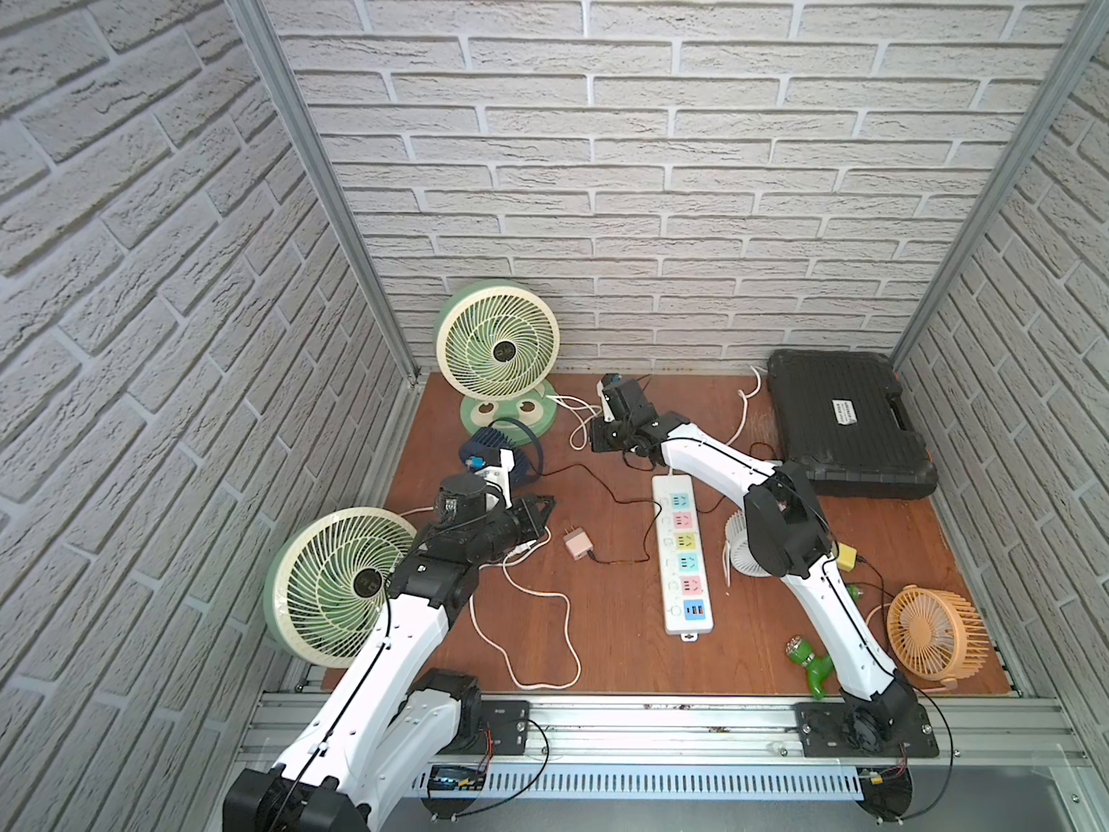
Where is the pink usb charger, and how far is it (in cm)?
(577, 541), 92.7 cm
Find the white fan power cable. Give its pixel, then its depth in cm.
(574, 435), 110.7 cm
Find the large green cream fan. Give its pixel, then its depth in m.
(326, 583), 0.722 m
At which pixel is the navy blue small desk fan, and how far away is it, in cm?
(485, 444), 93.6 cm
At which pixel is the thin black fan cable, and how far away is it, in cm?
(563, 469), 101.4 cm
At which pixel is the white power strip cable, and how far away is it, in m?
(750, 396), 1.182 m
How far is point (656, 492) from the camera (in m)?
0.986
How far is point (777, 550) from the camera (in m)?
0.620
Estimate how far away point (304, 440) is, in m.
0.866
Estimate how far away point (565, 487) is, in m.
1.025
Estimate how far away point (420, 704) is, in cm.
61.7
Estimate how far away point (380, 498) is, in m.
1.030
